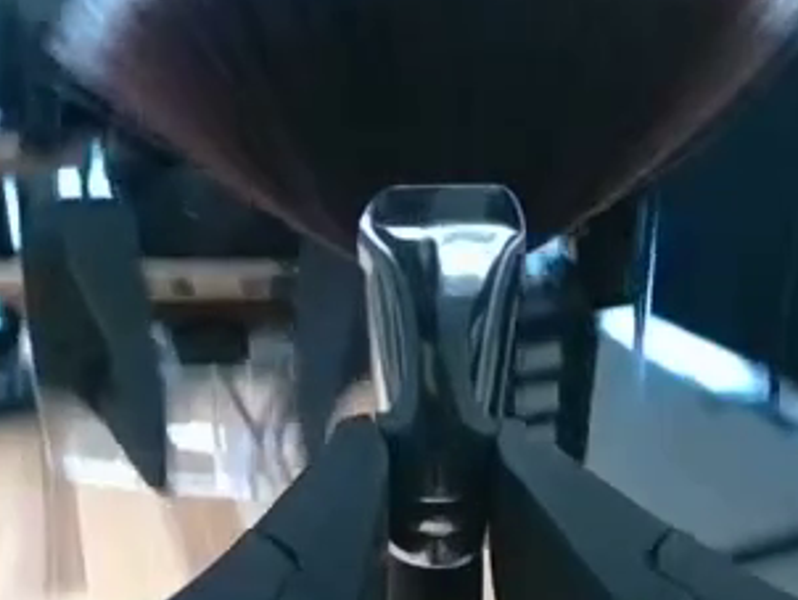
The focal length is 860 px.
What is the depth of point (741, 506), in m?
1.983
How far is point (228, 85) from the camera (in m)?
0.110
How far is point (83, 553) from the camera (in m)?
0.486
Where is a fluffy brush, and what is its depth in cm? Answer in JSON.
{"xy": [437, 6], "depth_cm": 10.4}
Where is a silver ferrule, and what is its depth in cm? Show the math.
Location: (442, 239)
Edge pixels: (442, 186), (442, 564)
Apparent size = 564 - 186 = 378 px
Real size: about 4.4 cm
Depth = focal length * real size / apparent size = 860 * 4.4 / 378 = 10.0 cm
